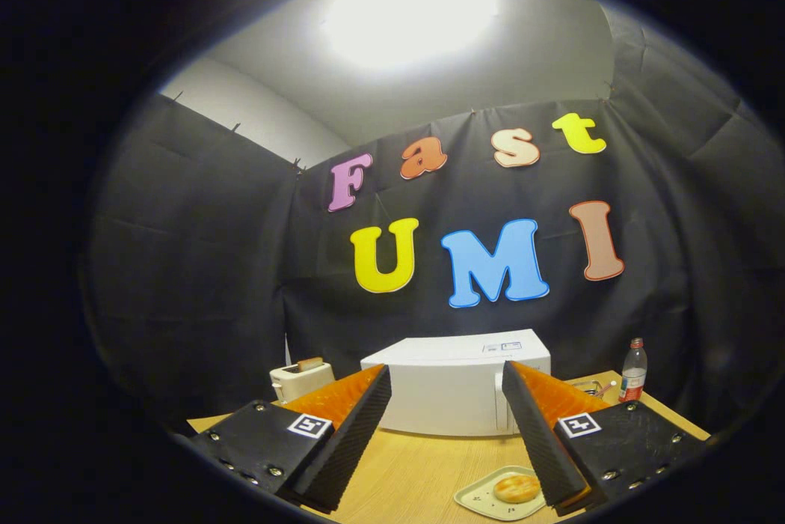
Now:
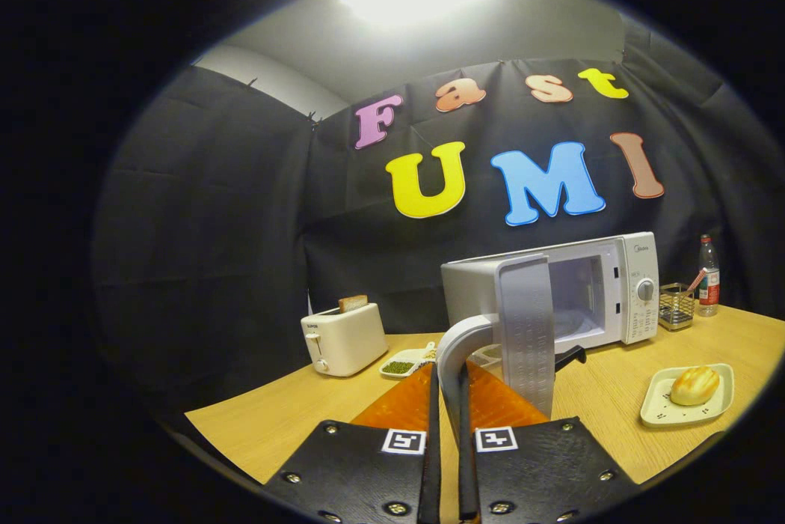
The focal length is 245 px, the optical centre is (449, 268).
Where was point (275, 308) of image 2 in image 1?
[257, 350]
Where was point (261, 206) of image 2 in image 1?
[245, 263]
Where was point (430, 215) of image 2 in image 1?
[383, 291]
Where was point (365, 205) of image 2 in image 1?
[331, 273]
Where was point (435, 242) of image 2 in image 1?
[390, 313]
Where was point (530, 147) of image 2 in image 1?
[481, 226]
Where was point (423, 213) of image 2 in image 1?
[378, 289]
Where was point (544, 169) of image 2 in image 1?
[491, 252]
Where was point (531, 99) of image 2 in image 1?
[493, 163]
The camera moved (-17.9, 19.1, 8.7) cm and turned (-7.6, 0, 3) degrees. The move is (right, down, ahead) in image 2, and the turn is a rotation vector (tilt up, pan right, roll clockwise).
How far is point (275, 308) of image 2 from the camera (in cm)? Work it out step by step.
Same point in image 1: (257, 350)
Lens distortion: too large to triangulate
Depth by eye ≈ 74.7 cm
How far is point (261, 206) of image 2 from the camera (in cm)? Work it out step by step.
Same point in image 1: (245, 263)
Lens distortion: too large to triangulate
Depth by eye ≈ 73.4 cm
